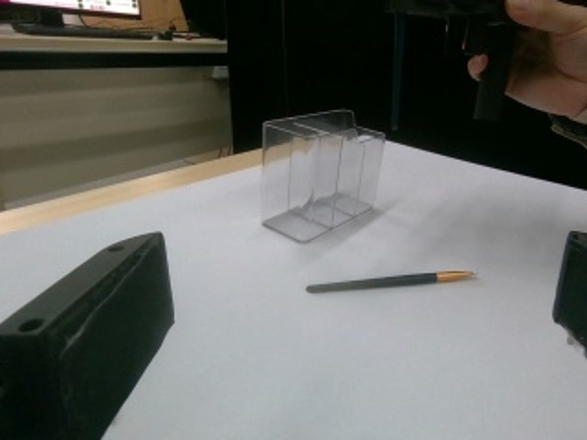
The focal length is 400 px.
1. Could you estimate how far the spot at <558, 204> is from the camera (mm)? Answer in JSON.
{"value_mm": 492}
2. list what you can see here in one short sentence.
there's a clear divided plastic holder, a thin dark brush-like tool, a white-topped table, black gripper jaws, a hand holding a black device, and part of a screen in the background.
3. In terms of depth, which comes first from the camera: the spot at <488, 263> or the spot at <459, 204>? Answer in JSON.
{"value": "spot at <488, 263>"}
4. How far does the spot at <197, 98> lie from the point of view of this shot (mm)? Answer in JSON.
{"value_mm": 1759}
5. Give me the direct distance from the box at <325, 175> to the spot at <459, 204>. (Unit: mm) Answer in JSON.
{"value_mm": 213}
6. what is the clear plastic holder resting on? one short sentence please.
it's resting on a table with a white surface.
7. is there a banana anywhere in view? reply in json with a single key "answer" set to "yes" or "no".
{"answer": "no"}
